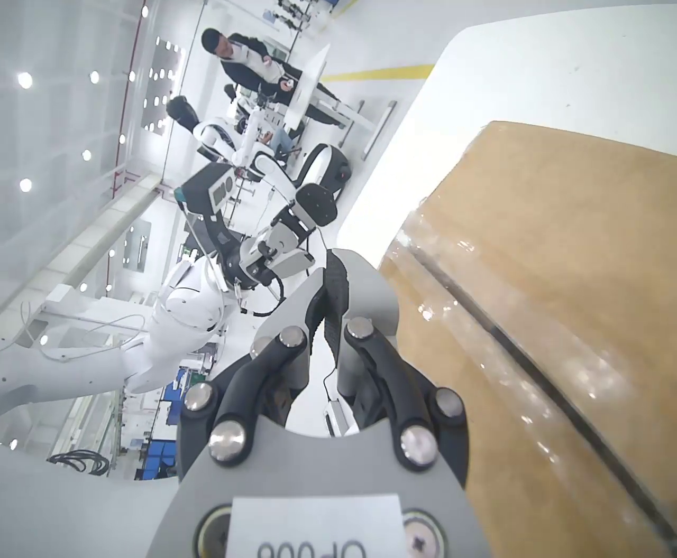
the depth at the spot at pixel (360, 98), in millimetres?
Its depth is about 2373 millimetres.
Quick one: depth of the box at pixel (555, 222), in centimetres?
The depth is 13.4 centimetres.
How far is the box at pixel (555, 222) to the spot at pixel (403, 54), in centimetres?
That's roughly 247.0 centimetres.
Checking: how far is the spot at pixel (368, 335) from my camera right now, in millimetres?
The camera is 83 millimetres from the spot at pixel (368, 335).
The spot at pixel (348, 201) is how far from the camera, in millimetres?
I'd estimate 2107 millimetres.
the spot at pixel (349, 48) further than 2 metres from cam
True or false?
true
